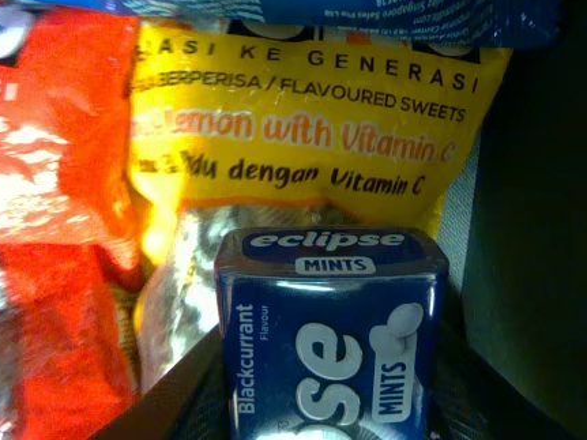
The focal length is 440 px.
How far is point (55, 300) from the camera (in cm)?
10.8
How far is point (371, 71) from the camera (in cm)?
8.6
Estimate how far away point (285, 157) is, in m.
0.086
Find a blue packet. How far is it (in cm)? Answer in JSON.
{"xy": [330, 292], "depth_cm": 6.9}
